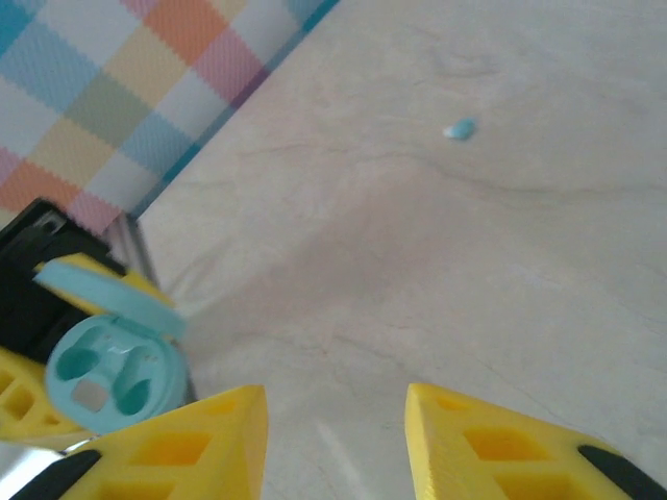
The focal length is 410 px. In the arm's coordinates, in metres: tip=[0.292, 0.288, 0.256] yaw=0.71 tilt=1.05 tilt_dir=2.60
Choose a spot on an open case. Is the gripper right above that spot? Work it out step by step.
Open case: at (109, 375)
Where the gripper would land: (503, 453)
Offset right in the picture ≈ -0.105 m
Offset up in the picture ≈ 0.020 m
Picture right, in the arm's axes = (cos(yaw), sin(yaw)) = (cos(0.71), sin(0.71)) = (0.758, 0.652)
Picture up, in the arm's axes = (-sin(yaw), cos(yaw)) = (-0.652, 0.758)
Move = offset right · picture right + offset up · picture up = -0.105 · (0.758, 0.652) + 0.020 · (-0.652, 0.758) = (-0.093, -0.053) m
New position = tip + move = (0.292, 0.288) + (-0.093, -0.053) = (0.199, 0.235) m
Length of the move = √((-0.093)² + (-0.053)²) = 0.107 m
Lined up (within 0.02 m)? 0.107 ≥ 0.02, so no
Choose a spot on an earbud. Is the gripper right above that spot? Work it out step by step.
Earbud: at (460, 129)
Where the gripper would land: (503, 453)
Offset right in the picture ≈ 0.017 m, after correcting for the viewing angle (in raw pixels, the point is left of the landing spot)
Offset up in the picture ≈ 0.282 m
Picture right, in the arm's axes = (cos(yaw), sin(yaw)) = (cos(0.71), sin(0.71)) = (0.758, 0.652)
Picture up, in the arm's axes = (-sin(yaw), cos(yaw)) = (-0.652, 0.758)
Move = offset right · picture right + offset up · picture up = 0.017 · (0.758, 0.652) + 0.282 · (-0.652, 0.758) = (-0.171, 0.225) m
New position = tip + move = (0.292, 0.288) + (-0.171, 0.225) = (0.121, 0.513) m
Length of the move = √((-0.171)² + 0.225²) = 0.283 m
Lined up (within 0.02 m)? 0.283 ≥ 0.02, so no
